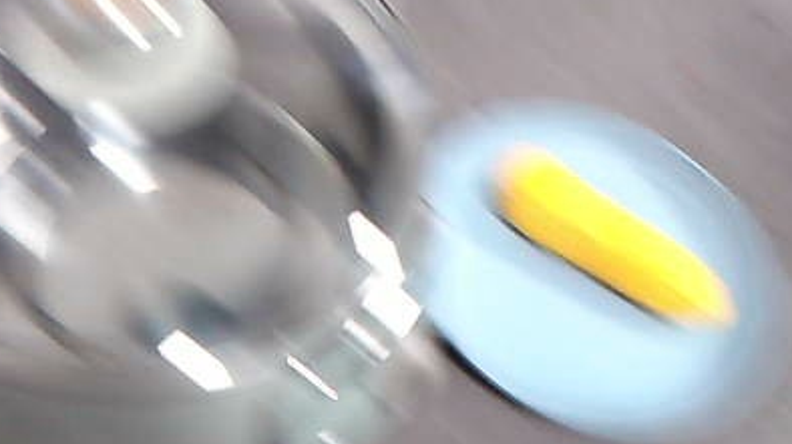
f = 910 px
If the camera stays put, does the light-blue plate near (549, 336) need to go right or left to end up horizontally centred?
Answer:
left
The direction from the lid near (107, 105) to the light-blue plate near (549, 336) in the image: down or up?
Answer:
down
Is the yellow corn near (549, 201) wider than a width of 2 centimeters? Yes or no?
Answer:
Yes
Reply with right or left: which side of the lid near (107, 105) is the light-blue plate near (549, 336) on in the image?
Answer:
right
